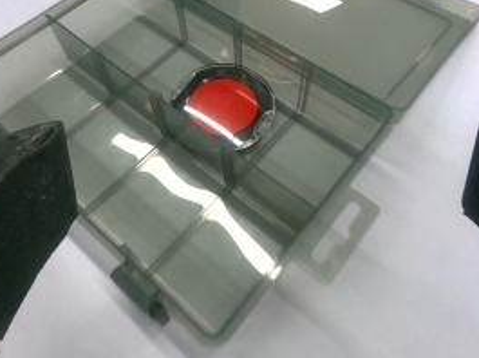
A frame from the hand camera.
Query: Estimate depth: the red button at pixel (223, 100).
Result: about 9.2 in
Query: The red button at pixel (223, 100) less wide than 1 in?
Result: no
